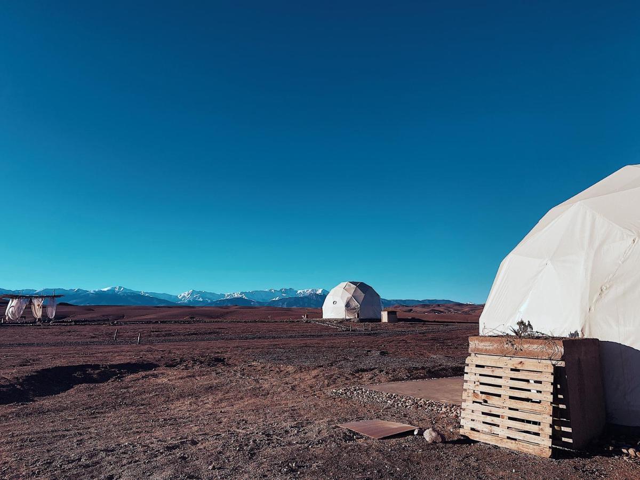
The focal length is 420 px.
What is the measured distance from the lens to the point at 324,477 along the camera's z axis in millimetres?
5391

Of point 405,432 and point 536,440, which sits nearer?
point 536,440

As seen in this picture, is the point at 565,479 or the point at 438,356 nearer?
the point at 565,479

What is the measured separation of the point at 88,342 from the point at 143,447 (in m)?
23.8

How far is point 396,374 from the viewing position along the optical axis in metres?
14.2

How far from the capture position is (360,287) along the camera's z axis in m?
57.1

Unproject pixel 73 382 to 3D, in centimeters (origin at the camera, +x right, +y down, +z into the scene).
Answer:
(-845, 489, 1422)

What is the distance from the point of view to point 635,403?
7184 millimetres

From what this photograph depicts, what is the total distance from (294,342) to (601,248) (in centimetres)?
2097

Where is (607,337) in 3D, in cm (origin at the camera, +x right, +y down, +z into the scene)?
(534, 182, 770)

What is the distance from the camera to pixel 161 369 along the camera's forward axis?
16422 millimetres

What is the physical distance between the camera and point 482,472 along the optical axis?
18.1 ft

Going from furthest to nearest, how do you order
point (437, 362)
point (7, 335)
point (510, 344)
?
point (7, 335), point (437, 362), point (510, 344)

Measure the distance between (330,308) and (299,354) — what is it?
36.5 metres

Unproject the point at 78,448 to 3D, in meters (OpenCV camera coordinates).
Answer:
(-4.00, 3.45, 6.86)

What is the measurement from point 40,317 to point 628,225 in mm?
50484

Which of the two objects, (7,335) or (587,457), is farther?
(7,335)

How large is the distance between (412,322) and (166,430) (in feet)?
153

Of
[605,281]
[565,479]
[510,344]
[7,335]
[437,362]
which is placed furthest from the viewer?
[7,335]

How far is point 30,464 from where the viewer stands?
612cm

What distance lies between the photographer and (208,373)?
601 inches

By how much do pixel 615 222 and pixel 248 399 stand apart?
9611mm

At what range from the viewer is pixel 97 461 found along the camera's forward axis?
6188mm
